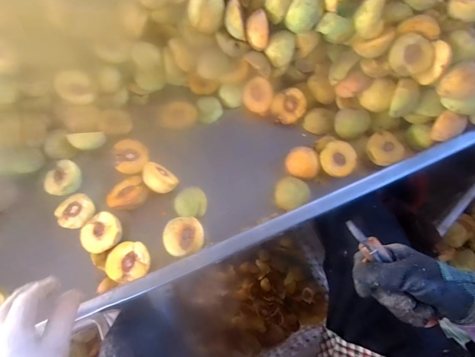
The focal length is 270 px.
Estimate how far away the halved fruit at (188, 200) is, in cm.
45.0
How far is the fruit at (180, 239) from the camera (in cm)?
40.4
